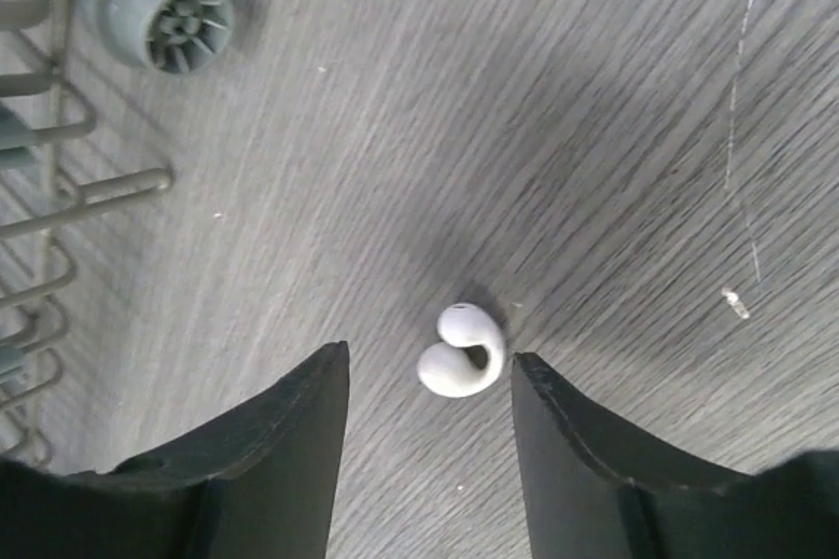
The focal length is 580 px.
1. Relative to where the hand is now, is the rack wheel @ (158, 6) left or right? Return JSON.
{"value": "left"}
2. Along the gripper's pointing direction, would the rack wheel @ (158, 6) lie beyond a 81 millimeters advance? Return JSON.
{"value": false}
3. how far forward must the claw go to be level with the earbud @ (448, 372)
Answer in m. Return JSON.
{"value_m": 0.009}
